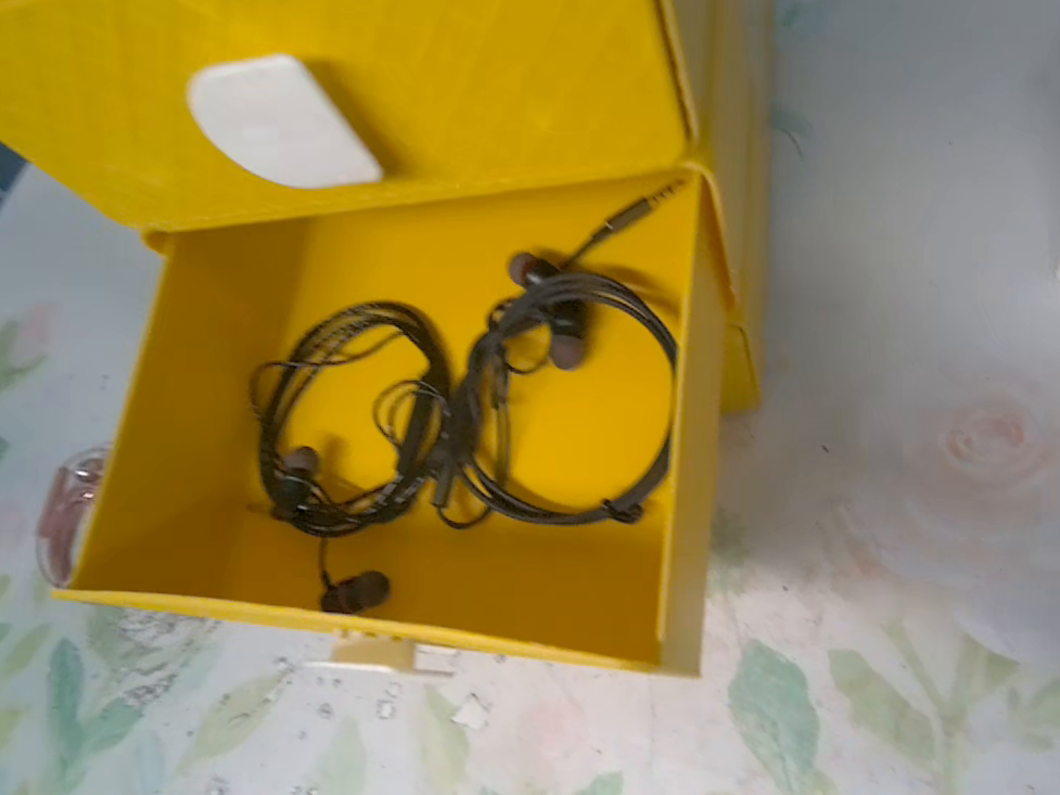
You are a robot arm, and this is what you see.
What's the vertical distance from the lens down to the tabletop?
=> It's 29.7 cm up.
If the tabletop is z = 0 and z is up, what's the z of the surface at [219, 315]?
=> It's 11.3 cm up.
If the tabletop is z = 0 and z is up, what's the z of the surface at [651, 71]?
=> Its height is 17.9 cm.
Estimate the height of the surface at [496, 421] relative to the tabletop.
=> Its height is 8.5 cm.
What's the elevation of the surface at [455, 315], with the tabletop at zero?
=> Its height is 8.9 cm.
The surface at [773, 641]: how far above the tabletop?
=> It's 0.0 cm up.
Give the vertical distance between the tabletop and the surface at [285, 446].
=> It's 8.5 cm up.
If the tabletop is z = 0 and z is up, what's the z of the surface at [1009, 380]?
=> It's 0.0 cm up.
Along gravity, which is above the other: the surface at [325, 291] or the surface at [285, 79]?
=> The surface at [285, 79] is higher.
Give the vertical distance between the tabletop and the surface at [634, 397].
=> It's 8.4 cm up.
